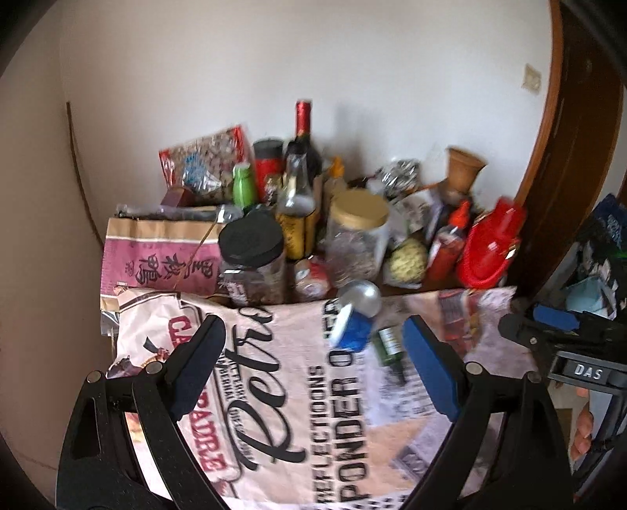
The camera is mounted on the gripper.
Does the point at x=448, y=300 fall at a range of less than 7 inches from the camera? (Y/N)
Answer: N
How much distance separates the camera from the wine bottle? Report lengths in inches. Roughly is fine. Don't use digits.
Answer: thirteen inches
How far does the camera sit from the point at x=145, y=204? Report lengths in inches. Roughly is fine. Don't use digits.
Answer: twenty-four inches
